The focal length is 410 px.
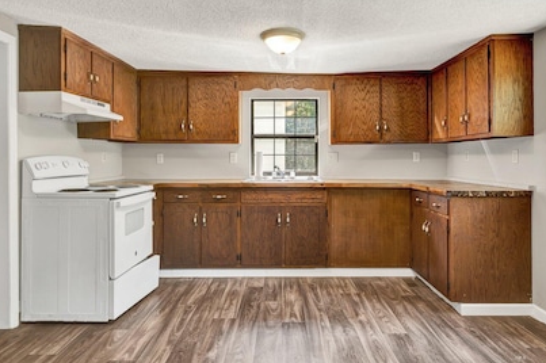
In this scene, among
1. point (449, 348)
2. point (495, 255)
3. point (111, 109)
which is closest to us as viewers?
point (449, 348)

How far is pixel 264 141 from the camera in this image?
4847mm

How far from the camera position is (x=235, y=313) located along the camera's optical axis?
3.27 m

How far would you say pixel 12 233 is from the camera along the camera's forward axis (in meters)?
2.96

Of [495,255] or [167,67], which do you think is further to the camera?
[167,67]

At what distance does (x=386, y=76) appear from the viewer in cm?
437

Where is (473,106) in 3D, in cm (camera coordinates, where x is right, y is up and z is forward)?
(169, 64, 339)

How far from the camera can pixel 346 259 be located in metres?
4.21

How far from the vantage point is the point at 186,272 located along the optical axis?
14.0 feet

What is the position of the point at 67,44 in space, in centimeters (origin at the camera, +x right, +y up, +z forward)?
(-153, 103, 305)

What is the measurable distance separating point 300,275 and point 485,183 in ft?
6.55

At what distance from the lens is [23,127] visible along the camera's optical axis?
9.99ft

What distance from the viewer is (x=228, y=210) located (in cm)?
421

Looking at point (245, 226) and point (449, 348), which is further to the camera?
point (245, 226)

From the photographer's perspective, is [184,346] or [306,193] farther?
[306,193]

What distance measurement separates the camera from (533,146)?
3.09m

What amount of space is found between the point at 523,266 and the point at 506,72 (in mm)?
1506

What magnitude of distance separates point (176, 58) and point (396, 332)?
118 inches

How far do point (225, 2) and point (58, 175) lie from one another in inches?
74.5

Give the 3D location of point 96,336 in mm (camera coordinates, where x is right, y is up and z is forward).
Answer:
(-1188, -1041, 2892)

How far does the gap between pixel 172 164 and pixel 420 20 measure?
3.14 metres

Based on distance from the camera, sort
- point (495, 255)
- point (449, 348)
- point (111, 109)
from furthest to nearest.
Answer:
1. point (111, 109)
2. point (495, 255)
3. point (449, 348)

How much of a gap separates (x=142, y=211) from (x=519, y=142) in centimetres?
322
